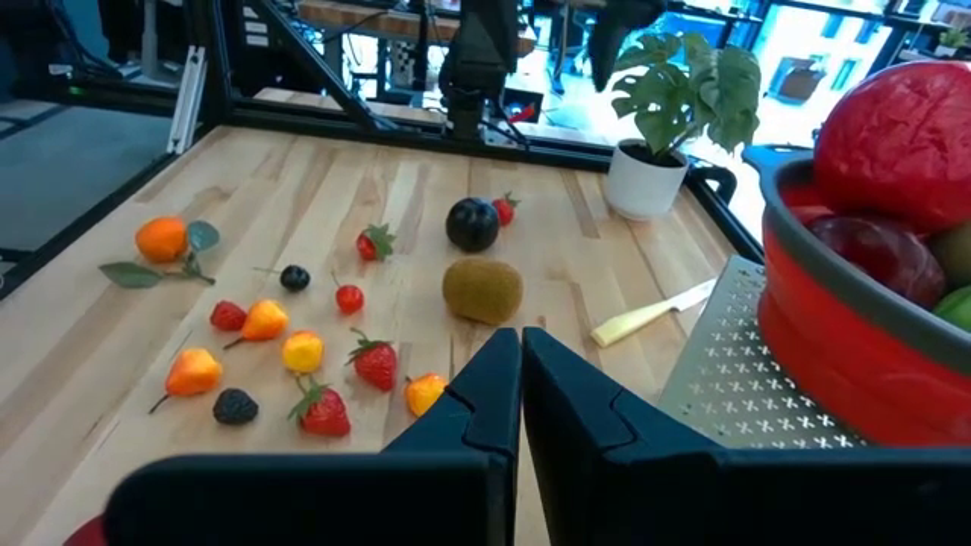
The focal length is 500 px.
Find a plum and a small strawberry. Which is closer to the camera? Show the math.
Plum: pixel (874, 243), depth ≈ 21.6 cm
Small strawberry: pixel (319, 410), depth ≈ 32.4 cm
Compare the depths: 21.6 < 32.4
Closer: plum
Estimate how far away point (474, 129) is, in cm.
74.7
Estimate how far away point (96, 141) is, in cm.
234.4
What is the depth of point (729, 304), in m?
0.29
